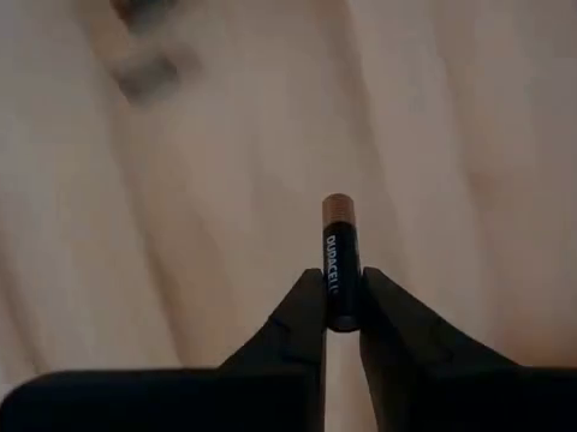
### What's the depth to pixel (315,250), in centimetres? A rough figure will do.
22

### In this picture, how far from the camera is pixel (71,226), in centimetres? A rough figure will do.
21

### How far back from the lens is pixel (313,97), in centimetres? A rough figure will do.
21

### How much distance separates the camera from pixel (15,81), in centimetres? A rough figure will do.
21

### Is distance camera to pixel (173,191) smaller than 40 centimetres? (yes/no)
yes

### Can you estimate how far pixel (315,250) is from pixel (15,81), in centimetres? A rough figure will do.
18

### In this picture, how far from the camera is pixel (48,280), in centimetres? A rough figure will do.
21

### distance camera pixel (113,48)
I need it in centimetres. A rough figure will do.
21

